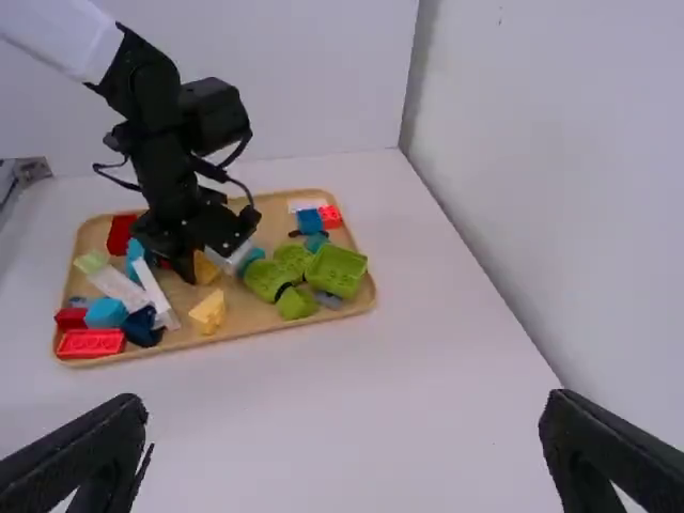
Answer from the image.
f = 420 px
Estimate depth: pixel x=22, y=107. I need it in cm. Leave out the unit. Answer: 62.7
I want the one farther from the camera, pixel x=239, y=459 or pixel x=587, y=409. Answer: pixel x=239, y=459
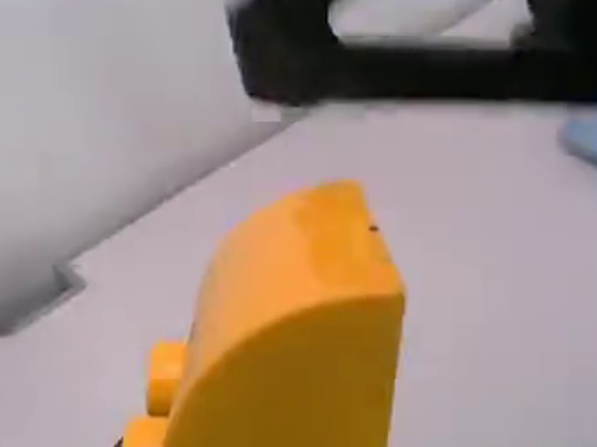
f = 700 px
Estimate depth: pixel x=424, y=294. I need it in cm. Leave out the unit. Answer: 43.4
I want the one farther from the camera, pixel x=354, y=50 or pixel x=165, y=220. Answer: pixel x=165, y=220
